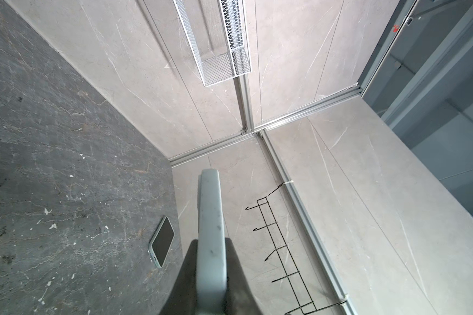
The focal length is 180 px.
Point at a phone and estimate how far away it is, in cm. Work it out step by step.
Pixel: (160, 243)
Endpoints: (153, 261), (168, 219)
Apparent span = sqrt((168 - 153)**2 + (261 - 219)**2) = 45 px
Real span ~ 14.4 cm
Depth = focal length * real span / apparent span = 180 * 14.4 / 45 = 57.6 cm
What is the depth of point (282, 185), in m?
0.76
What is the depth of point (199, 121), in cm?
76.6
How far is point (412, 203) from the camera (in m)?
0.62
